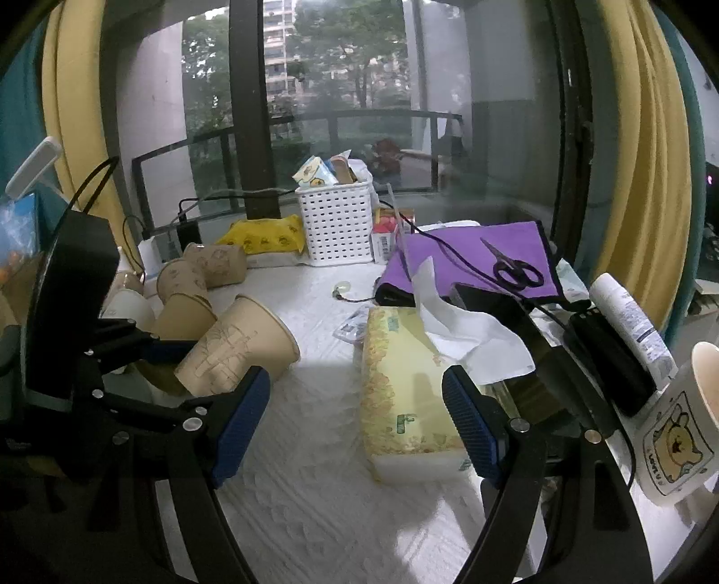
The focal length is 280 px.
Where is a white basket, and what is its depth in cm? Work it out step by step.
Pixel: (338, 211)
Opposite edges: (304, 228), (372, 221)
Apparent size = √((372 - 304)² + (228 - 221)²) = 68 px
Actual size ≈ 9.3 cm
Depth = focal length · actual size / apparent size = 280 · 9.3 / 68 = 38.3 cm
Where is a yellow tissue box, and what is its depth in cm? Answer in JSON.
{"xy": [258, 236], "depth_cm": 38.6}
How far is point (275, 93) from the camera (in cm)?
40.7
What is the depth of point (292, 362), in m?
0.21
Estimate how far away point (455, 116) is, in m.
0.52
